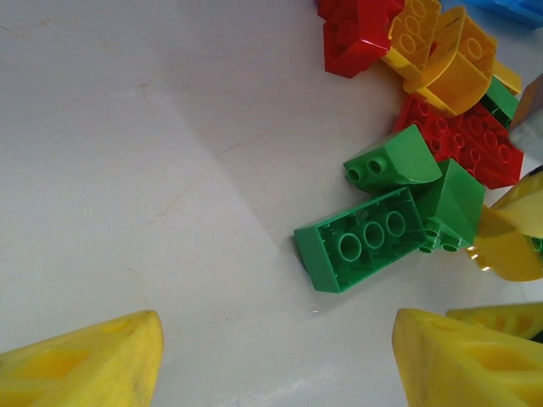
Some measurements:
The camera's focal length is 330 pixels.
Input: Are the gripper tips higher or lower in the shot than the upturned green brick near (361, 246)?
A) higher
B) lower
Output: B
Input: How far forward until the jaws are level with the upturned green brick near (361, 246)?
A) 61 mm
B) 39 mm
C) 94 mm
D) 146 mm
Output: A
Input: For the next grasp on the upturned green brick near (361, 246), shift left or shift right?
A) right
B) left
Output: A
